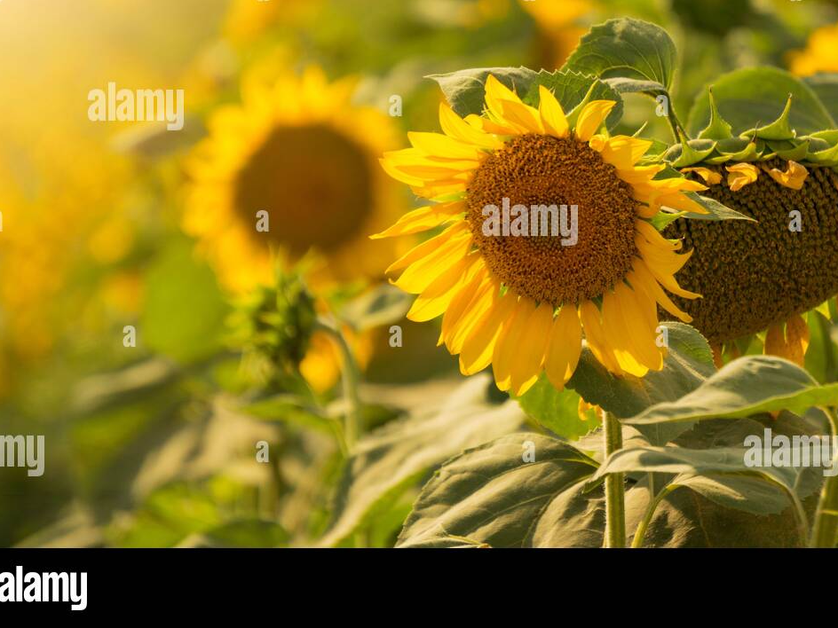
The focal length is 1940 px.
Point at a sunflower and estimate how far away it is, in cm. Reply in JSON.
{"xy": [540, 272], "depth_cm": 145.3}
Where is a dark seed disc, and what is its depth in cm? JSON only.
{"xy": [768, 255], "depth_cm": 146.1}
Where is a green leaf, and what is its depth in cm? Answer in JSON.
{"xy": [747, 392], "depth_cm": 129.4}
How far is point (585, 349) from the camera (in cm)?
149.8
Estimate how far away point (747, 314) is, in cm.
148.8
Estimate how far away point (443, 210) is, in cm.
147.4
